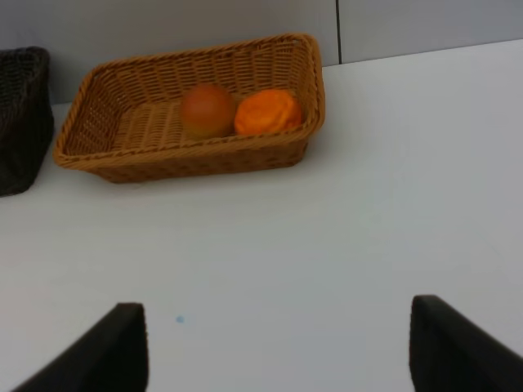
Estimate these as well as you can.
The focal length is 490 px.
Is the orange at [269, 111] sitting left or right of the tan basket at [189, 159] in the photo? Right
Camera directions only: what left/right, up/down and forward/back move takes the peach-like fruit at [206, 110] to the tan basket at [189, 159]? Left by 1.3 cm, then down by 5.8 cm, then back by 4.0 cm
